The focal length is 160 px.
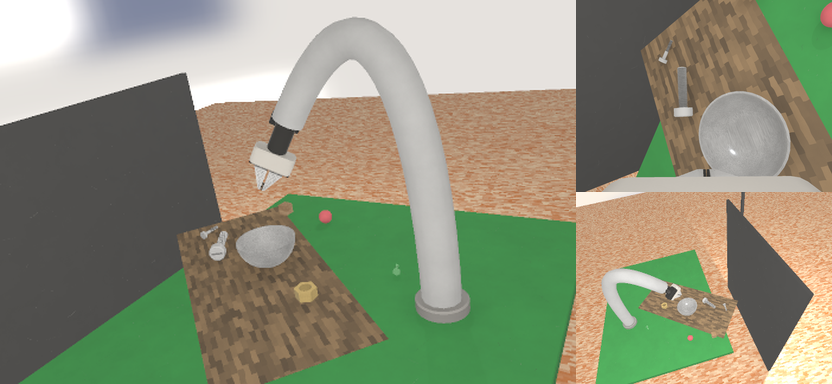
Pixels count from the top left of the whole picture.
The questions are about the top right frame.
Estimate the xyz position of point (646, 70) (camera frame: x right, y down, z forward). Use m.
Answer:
(-0.148, -0.066, 0.423)

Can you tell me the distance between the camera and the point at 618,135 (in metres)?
0.736

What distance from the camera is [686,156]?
1.132 feet

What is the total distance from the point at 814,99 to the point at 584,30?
578mm

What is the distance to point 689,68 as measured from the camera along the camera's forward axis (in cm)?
35.5

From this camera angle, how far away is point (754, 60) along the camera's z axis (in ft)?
0.941

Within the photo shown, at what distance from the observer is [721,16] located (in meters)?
0.324

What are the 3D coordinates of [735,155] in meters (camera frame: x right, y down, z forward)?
(0.053, 0.101, 0.281)

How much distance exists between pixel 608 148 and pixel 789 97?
76.3 centimetres

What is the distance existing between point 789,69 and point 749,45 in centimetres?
8.1

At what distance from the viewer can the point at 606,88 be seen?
0.591 metres

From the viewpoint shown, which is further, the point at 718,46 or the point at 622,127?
the point at 622,127

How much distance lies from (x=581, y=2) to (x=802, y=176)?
2.036 ft

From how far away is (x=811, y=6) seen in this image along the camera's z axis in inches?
9.81

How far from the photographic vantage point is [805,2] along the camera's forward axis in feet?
0.831

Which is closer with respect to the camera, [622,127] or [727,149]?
[727,149]

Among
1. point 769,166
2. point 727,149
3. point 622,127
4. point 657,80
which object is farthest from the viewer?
point 622,127
